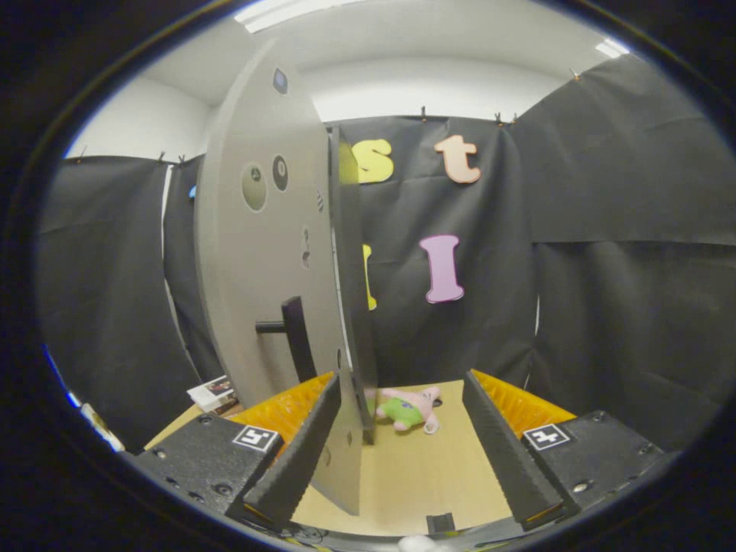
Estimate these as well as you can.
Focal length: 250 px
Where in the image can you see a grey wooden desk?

I don't see a grey wooden desk.

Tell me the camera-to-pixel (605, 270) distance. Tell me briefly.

Seen from the camera, pixel (605, 270) lies at a depth of 529 millimetres.

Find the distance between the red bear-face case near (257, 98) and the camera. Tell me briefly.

There isn't a red bear-face case in this view.

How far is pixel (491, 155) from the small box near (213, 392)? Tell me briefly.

Straight-line distance, pixel (491, 155) to the small box near (213, 392): 1633 millimetres.

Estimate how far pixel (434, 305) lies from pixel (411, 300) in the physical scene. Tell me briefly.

Measured point to point, pixel (411, 300) and pixel (434, 305) are 101 millimetres apart.

